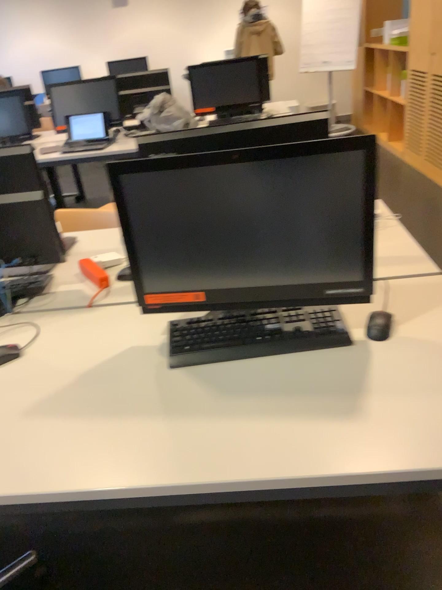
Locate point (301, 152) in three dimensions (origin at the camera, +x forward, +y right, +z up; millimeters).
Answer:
(1044, 173, 289)

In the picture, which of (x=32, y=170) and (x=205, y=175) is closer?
(x=205, y=175)

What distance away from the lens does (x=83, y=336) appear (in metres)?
1.37

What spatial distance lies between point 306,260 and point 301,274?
0.12 feet

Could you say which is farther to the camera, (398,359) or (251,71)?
(251,71)

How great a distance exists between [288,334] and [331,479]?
1.40ft

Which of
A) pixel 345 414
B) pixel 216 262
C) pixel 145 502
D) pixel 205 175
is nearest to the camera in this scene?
pixel 345 414

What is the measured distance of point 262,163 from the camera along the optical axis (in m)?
1.07

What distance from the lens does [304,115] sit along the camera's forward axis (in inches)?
56.8

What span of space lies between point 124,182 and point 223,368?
484mm

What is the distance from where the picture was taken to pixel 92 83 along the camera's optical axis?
4.02 metres

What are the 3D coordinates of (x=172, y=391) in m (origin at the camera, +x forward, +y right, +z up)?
(1.11, -0.11, -0.23)

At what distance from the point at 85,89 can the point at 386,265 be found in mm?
3352

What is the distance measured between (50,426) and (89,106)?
3553 mm

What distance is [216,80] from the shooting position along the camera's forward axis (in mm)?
3971

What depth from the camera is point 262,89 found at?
3.99 meters

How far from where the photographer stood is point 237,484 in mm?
888

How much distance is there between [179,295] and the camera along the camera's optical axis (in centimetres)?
123

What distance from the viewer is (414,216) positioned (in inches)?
155

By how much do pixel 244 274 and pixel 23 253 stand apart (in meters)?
0.79

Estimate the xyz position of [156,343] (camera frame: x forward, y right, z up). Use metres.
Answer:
(1.28, -0.17, -0.14)

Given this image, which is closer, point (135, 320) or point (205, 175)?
point (205, 175)

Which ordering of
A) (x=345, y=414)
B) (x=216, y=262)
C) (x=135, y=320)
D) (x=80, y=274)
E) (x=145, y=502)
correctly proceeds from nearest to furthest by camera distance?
(x=345, y=414) < (x=216, y=262) < (x=135, y=320) < (x=145, y=502) < (x=80, y=274)
